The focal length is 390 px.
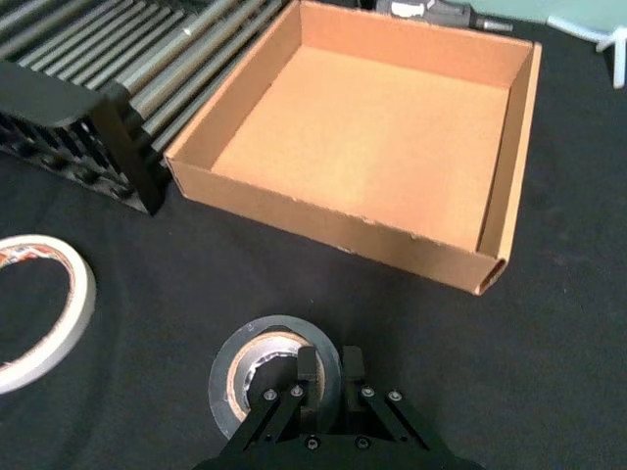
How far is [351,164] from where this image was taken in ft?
0.907

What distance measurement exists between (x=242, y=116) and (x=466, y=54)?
0.613 ft

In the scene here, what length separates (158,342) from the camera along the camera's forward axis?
0.210 m

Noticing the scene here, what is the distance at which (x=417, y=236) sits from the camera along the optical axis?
197 mm

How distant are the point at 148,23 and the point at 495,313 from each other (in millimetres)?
391

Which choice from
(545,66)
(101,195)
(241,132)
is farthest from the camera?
(545,66)

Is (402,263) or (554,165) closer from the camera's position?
(402,263)

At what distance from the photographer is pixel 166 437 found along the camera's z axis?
184mm

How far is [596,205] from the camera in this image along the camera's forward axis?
0.252 meters

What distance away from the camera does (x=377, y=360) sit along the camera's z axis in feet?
0.660

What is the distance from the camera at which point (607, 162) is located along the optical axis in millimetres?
272

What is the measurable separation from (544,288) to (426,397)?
0.096 metres

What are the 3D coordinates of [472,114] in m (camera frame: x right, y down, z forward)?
(0.123, -0.100, 0.302)

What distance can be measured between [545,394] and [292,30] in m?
0.326

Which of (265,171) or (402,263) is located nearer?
(402,263)

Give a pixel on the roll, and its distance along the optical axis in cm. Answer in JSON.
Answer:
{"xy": [240, 365], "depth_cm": 18.3}

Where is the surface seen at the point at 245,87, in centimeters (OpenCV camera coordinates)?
(-5.4, -11.6, 29.1)

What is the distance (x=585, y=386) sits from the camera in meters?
0.191

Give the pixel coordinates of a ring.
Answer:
(44,299)
